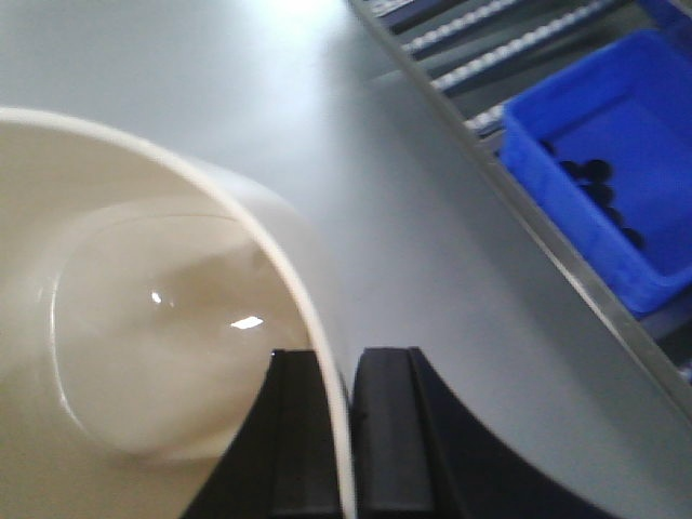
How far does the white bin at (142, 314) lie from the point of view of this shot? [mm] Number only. 190
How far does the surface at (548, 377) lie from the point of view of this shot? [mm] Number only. 1030
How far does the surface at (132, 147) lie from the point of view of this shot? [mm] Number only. 122
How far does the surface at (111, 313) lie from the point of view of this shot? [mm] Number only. 186
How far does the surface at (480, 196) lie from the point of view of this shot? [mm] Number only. 1285
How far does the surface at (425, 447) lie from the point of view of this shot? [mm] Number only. 84
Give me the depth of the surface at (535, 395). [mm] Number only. 1014
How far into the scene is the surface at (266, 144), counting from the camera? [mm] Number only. 1436
